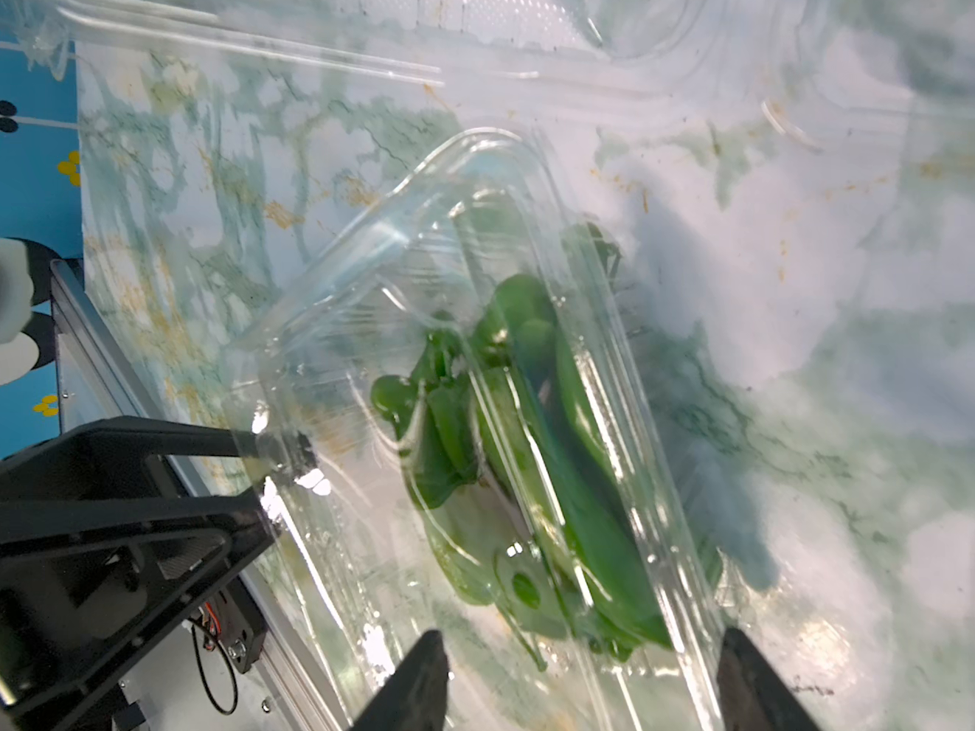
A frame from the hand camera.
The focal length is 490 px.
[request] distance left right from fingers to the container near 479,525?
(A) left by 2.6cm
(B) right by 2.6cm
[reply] (A) left by 2.6cm
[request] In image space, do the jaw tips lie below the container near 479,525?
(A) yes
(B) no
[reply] (A) yes
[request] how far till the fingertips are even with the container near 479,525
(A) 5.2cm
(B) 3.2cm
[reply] (A) 5.2cm
